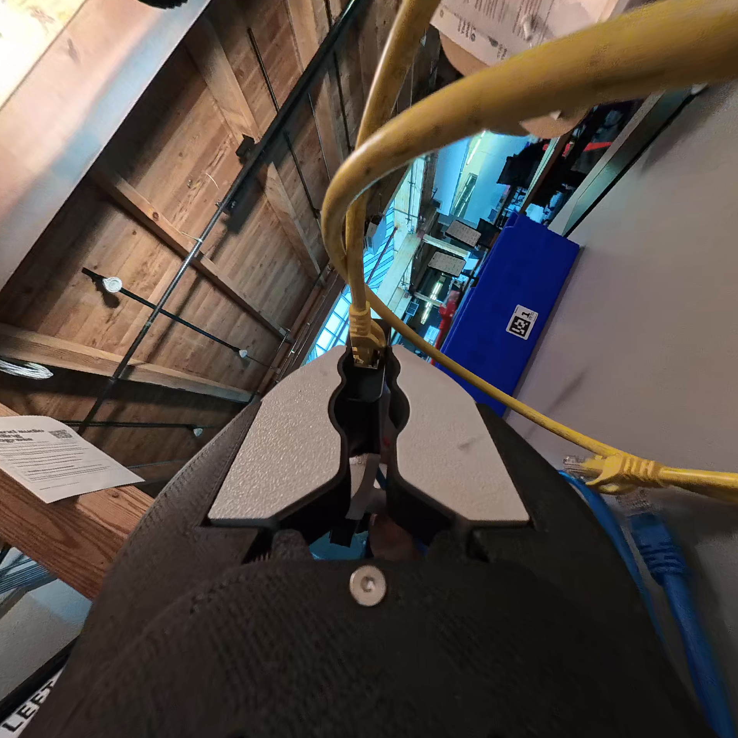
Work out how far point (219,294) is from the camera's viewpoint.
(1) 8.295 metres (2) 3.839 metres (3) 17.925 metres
2
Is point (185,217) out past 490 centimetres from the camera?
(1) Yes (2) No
2
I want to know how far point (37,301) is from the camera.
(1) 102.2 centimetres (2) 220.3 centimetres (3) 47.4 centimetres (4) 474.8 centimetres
2
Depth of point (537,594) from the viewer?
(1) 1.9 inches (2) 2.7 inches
1
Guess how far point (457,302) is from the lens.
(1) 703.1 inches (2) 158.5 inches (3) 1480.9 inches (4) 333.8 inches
2
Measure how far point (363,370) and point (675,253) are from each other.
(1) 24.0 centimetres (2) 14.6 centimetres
1
